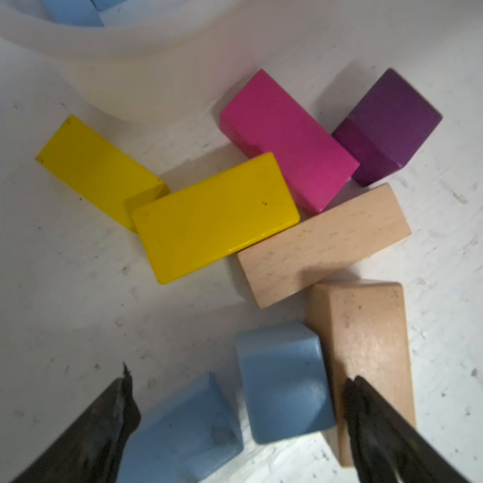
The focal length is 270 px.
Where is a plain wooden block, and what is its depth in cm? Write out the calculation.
Position in the image: (333, 240)
Endpoints: (248, 282), (401, 209)
Apparent size = sqrt((401 - 248)**2 + (282 - 209)**2) = 170 px
Actual size ~ 7.4 cm
Depth = focal length * actual size / apparent size = 270 * 7.4 / 170 = 11.8 cm
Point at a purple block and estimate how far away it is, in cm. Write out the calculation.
Position in the image: (384, 131)
Endpoints: (355, 107), (411, 157)
Apparent size = sqrt((411 - 355)**2 + (157 - 107)**2) = 75 px
Actual size ~ 2.9 cm
Depth = focal length * actual size / apparent size = 270 * 2.9 / 75 = 10.4 cm
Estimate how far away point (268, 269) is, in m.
0.113
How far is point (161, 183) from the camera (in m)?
0.117
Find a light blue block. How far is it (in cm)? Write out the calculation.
Position in the image: (290, 409)
Endpoints: (244, 389), (326, 373)
Apparent size = sqrt((326 - 244)**2 + (389 - 373)**2) = 84 px
Actual size ~ 3.0 cm
Depth = focal length * actual size / apparent size = 270 * 3.0 / 84 = 9.6 cm
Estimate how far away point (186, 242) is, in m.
0.100
